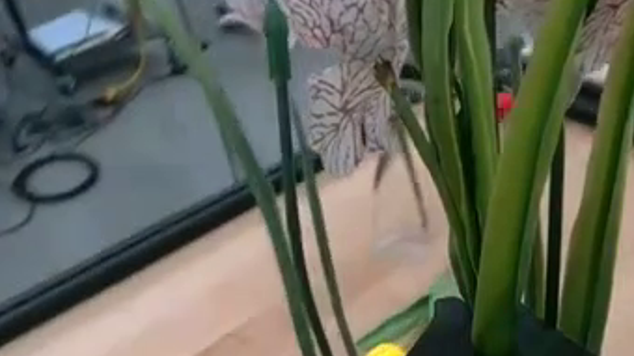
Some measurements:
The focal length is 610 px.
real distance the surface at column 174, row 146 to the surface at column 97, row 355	215 centimeters
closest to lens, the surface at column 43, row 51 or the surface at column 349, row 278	the surface at column 349, row 278
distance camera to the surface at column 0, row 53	323 centimeters
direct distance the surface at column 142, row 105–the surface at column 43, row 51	54 centimeters
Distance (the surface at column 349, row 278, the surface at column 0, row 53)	319 centimeters
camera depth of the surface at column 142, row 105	289 centimeters
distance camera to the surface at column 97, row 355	46 centimeters
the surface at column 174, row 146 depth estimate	256 centimeters
